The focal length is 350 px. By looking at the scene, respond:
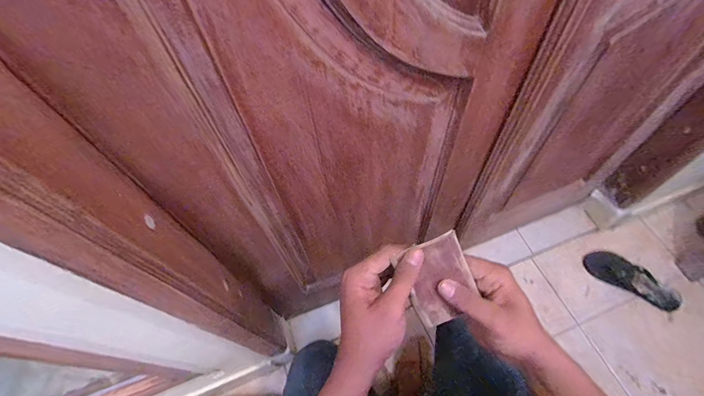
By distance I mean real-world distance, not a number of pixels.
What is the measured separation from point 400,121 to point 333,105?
10.6cm

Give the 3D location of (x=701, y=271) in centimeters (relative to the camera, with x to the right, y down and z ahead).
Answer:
(104.2, 21.8, 103.4)

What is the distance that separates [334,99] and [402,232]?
0.445m

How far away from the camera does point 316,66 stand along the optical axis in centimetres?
33.7

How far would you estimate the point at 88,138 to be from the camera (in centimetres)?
29.8

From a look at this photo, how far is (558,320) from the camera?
1.009 m

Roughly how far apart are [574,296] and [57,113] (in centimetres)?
121.3

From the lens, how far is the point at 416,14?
324 mm

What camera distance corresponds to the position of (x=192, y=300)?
42.1 cm

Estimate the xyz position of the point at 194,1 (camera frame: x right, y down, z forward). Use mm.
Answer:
(-115, -143, 253)

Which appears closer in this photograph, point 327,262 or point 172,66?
point 172,66

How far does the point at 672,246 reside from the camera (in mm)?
1089

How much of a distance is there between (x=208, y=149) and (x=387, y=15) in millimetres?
222

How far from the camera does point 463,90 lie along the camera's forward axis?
1.466 feet

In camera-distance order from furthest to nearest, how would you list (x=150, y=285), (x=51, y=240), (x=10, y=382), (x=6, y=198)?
1. (x=10, y=382)
2. (x=150, y=285)
3. (x=51, y=240)
4. (x=6, y=198)

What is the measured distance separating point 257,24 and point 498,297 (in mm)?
348

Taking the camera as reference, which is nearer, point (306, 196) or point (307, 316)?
point (306, 196)

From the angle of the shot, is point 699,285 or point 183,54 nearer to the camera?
point 183,54

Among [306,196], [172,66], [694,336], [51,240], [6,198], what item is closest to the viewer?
[6,198]

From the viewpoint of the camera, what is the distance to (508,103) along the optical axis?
0.502 meters

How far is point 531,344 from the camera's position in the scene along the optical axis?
0.348 meters

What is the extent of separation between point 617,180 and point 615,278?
0.975 ft

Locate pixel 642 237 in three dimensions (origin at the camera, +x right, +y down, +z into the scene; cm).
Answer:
(93.2, 12.6, 111.3)
